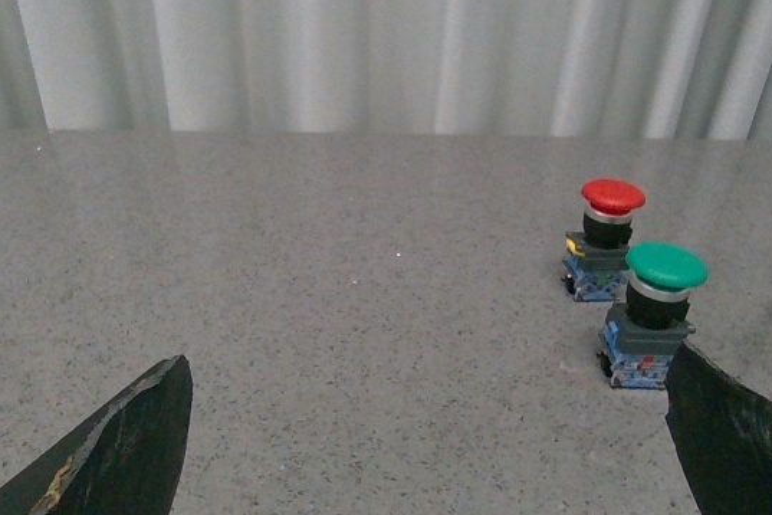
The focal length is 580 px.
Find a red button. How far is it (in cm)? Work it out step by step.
Position in the image: (614, 197)
Edges: (585, 197), (644, 197)
Span in the image = 644 - 585 = 59 px
True span ≈ 3.6 cm
Depth = focal length × true span / span in the image = 580 × 3.6 / 59 = 35.4 cm
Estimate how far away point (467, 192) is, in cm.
54.6
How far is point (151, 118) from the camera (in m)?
0.70
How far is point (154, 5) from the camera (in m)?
0.61
